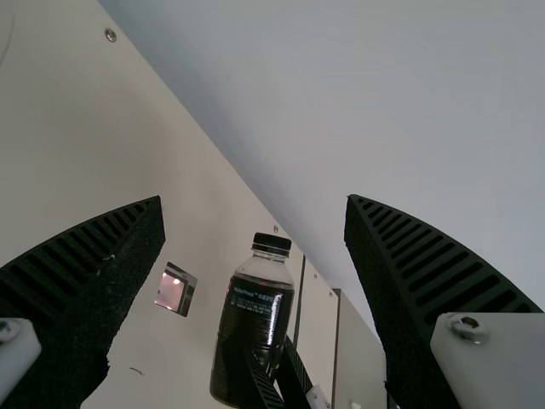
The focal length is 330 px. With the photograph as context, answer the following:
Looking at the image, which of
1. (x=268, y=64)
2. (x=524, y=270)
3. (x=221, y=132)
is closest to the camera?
(x=268, y=64)

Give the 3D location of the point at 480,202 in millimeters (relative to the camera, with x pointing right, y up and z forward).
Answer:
(350, -5, 555)

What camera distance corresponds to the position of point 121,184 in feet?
1.153

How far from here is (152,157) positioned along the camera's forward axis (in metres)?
0.392

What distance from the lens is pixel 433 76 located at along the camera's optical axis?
0.400 meters

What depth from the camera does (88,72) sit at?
1.073 ft

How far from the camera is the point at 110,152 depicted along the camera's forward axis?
1.122 ft

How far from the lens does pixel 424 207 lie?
1.948ft

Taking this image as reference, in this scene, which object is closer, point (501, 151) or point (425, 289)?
point (425, 289)

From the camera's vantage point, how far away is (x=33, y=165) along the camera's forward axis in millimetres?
274

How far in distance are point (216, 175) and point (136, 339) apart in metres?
0.251

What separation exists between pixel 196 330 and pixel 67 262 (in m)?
0.384

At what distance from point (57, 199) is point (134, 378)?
7.89 inches

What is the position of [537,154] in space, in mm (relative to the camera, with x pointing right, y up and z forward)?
(376, 63, 466)

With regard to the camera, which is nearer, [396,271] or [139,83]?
[396,271]

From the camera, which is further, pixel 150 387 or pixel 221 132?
pixel 221 132

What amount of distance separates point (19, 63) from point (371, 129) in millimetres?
412

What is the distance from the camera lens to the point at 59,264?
0.087 m

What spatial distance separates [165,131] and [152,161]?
48mm

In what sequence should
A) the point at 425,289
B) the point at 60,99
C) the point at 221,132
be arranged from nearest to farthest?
the point at 425,289
the point at 60,99
the point at 221,132

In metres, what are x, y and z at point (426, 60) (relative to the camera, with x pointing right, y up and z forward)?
(0.180, 0.163, 0.387)

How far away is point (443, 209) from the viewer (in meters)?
0.587

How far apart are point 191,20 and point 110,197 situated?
0.227 meters
